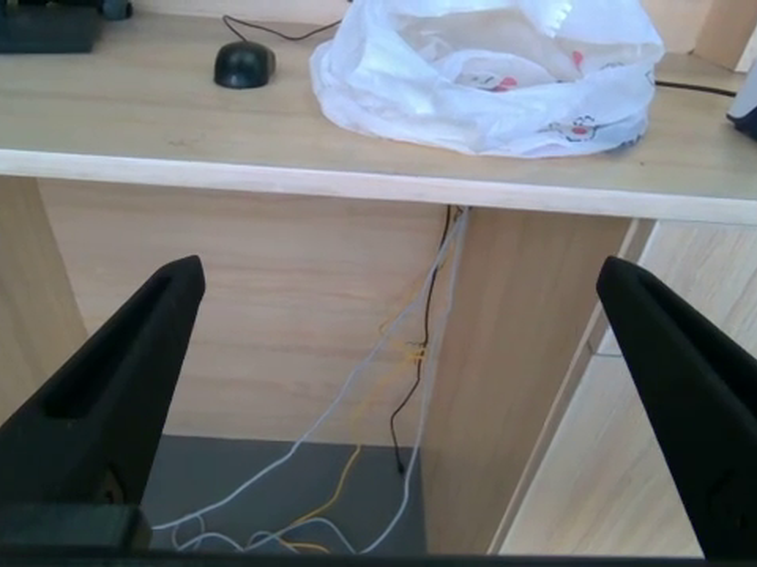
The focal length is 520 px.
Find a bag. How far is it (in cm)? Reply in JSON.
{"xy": [565, 54], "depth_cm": 51.7}
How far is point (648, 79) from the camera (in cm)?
43.6
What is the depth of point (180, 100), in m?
0.44
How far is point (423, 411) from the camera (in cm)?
113.3
